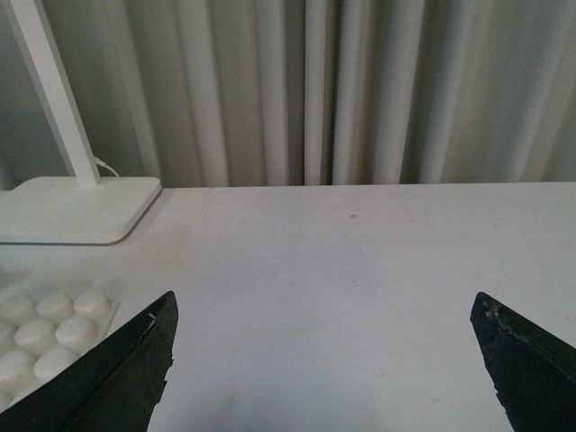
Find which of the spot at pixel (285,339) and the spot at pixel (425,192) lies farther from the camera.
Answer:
the spot at pixel (425,192)
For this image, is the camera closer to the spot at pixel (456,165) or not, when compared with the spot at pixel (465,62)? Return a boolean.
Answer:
false
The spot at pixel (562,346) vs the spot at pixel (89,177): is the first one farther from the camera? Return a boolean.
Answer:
false
